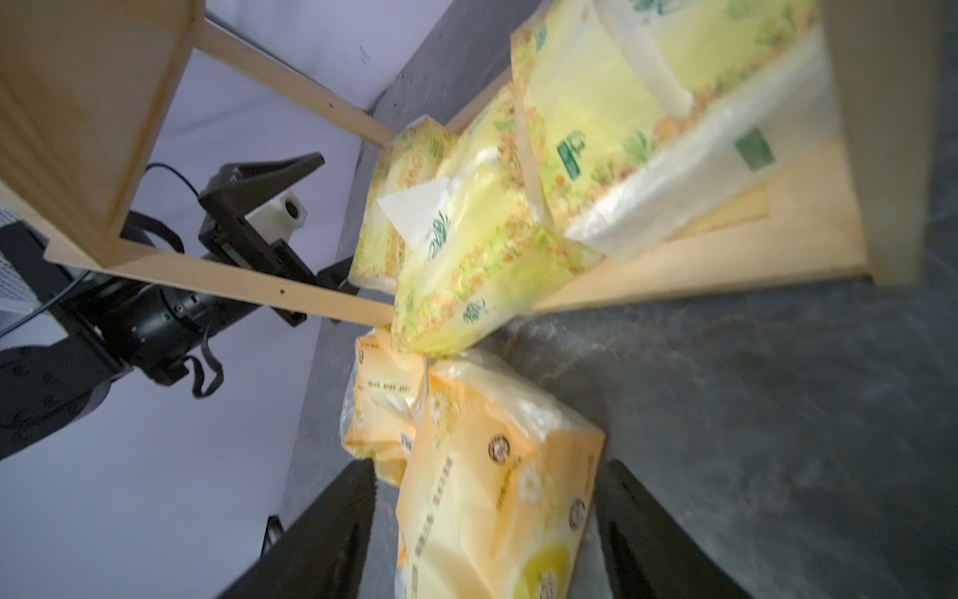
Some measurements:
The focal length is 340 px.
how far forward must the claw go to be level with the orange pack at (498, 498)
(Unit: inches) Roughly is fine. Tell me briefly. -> The axial distance from the jaws to the orange pack at (498, 498) is 1 inch.
